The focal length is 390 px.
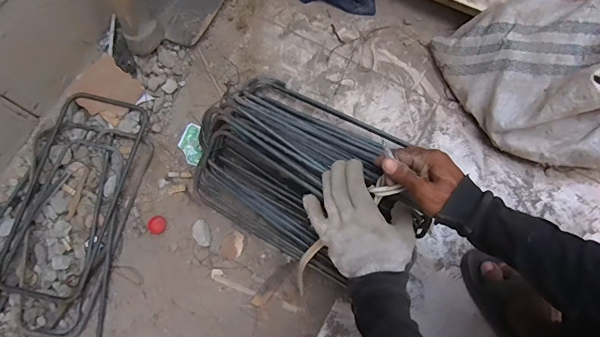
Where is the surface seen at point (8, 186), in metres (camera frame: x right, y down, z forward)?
(-0.526, 0.032, 0.698)

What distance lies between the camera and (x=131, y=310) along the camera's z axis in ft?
2.100

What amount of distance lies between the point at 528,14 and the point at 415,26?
0.198 m

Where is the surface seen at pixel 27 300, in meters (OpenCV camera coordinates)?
(-0.440, 0.213, 0.624)

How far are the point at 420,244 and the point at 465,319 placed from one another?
0.133m

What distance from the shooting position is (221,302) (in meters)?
0.644

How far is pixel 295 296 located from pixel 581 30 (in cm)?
62.0

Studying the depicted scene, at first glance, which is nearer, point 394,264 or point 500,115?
point 394,264

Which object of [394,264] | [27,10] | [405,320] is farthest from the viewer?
[27,10]

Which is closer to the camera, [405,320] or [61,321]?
[405,320]

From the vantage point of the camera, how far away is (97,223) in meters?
0.671

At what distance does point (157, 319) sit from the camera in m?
0.638

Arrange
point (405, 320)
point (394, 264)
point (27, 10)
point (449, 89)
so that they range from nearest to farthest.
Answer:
1. point (405, 320)
2. point (394, 264)
3. point (27, 10)
4. point (449, 89)

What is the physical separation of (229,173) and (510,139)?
48.4 cm

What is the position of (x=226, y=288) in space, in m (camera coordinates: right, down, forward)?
(-0.123, 0.201, 0.649)

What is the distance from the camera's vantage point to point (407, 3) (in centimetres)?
78.2

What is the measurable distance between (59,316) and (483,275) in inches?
27.22

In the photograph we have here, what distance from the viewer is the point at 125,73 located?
28.14 inches

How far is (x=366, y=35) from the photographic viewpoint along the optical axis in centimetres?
76.0

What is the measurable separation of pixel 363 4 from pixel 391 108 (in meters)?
0.224

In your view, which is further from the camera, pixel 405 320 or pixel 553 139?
pixel 553 139

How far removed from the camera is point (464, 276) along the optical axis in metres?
0.643

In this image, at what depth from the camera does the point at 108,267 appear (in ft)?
2.120
